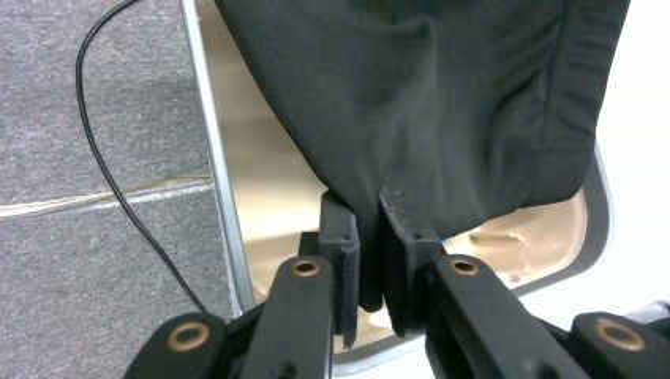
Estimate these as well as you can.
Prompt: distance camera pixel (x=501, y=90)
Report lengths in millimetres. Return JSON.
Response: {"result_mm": 169}

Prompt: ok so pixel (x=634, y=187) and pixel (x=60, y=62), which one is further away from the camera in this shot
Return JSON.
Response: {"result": "pixel (x=60, y=62)"}

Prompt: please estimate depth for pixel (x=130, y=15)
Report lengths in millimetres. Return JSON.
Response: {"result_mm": 812}

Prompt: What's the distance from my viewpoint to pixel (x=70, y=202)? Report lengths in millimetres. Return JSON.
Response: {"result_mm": 738}

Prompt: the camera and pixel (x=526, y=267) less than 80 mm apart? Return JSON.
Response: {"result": false}

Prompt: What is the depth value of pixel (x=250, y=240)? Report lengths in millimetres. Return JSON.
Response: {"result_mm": 201}

